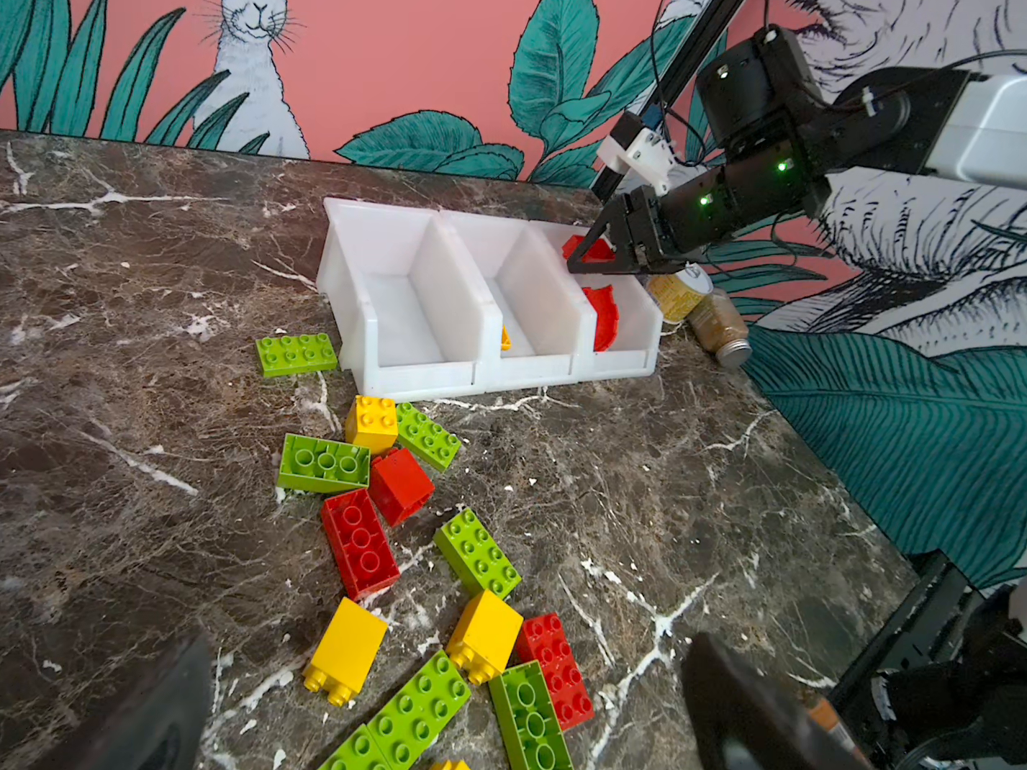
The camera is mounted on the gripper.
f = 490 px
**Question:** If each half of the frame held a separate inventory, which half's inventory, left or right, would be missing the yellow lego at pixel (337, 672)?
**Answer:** right

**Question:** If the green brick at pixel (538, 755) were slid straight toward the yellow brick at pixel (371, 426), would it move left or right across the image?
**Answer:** left

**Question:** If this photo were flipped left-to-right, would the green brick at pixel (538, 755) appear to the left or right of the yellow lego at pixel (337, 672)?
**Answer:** left

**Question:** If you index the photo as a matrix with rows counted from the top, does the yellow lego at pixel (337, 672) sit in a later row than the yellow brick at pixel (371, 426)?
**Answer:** yes

